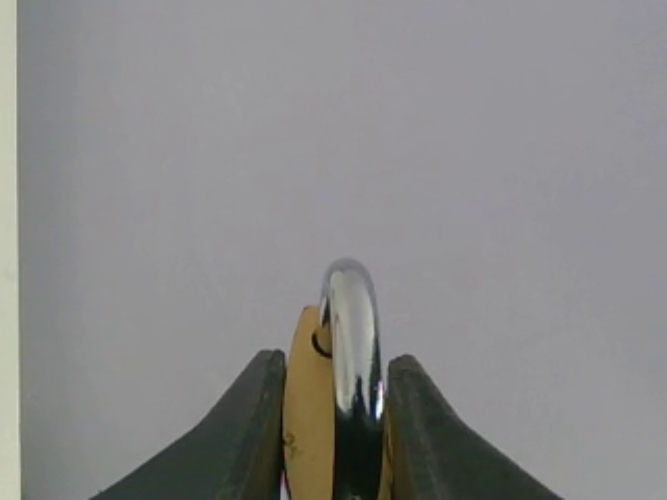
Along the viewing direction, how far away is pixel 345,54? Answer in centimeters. 64.3 cm
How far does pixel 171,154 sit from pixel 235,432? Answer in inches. 22.8 in
